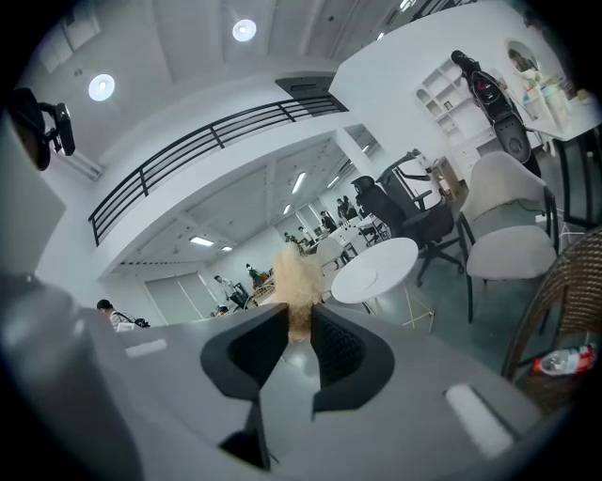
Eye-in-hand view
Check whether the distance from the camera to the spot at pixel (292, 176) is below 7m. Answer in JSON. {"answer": true}
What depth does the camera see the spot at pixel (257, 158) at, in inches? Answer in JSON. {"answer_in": 79.4}
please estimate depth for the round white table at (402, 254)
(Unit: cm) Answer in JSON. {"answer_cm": 59.4}
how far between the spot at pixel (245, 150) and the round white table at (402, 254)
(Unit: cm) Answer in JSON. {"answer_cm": 240.0}
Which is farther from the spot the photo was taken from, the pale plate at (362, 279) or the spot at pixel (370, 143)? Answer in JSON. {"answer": "spot at pixel (370, 143)"}
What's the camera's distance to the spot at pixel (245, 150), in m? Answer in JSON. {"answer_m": 1.972}
